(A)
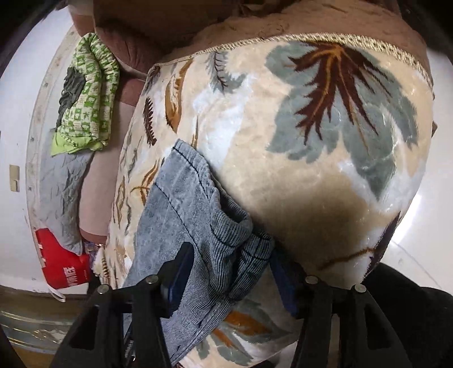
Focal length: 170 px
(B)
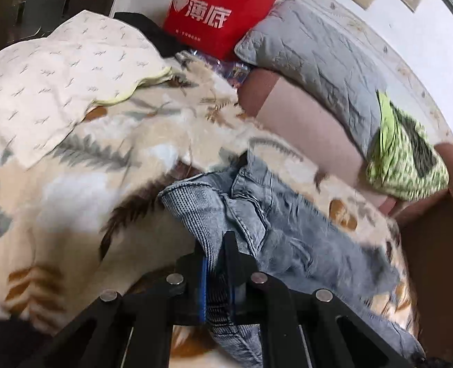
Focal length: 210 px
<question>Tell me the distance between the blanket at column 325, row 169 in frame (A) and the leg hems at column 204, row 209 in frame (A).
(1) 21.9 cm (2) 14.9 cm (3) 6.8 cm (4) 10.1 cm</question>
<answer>(4) 10.1 cm</answer>
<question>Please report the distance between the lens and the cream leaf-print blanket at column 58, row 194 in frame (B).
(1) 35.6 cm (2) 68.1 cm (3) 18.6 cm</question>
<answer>(3) 18.6 cm</answer>
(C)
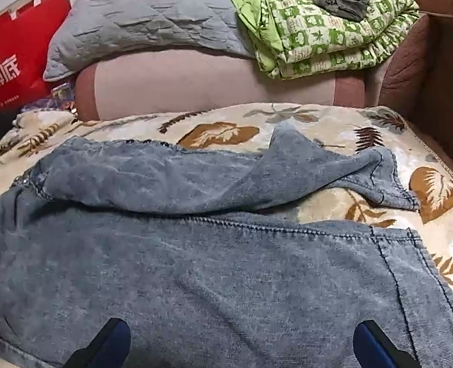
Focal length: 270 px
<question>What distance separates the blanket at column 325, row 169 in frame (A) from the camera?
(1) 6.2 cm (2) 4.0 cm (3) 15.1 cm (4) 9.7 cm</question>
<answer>(4) 9.7 cm</answer>
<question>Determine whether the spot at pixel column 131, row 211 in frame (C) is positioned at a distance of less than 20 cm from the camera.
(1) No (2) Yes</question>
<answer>(1) No</answer>
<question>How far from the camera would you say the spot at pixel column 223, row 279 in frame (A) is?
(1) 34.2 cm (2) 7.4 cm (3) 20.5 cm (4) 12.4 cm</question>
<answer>(4) 12.4 cm</answer>
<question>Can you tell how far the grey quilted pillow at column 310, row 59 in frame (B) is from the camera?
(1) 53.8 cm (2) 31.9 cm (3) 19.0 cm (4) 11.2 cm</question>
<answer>(1) 53.8 cm</answer>
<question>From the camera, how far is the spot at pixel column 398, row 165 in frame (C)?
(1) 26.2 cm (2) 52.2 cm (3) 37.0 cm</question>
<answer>(3) 37.0 cm</answer>
